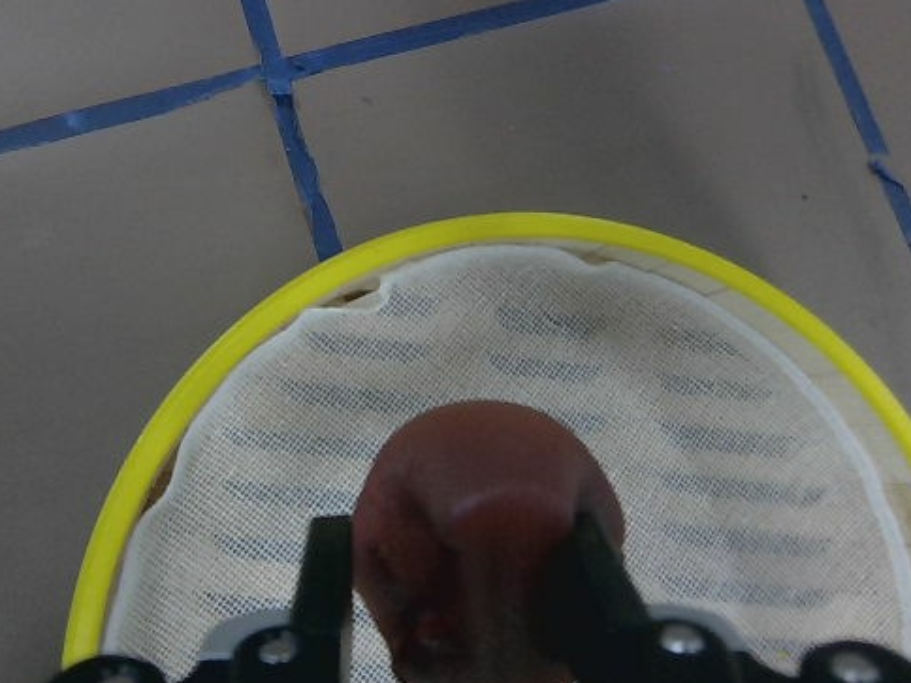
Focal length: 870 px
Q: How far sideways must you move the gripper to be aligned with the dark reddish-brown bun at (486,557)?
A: Right by 0.4 cm.
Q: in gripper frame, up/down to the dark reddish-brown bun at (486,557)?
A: Up by 1.0 cm.
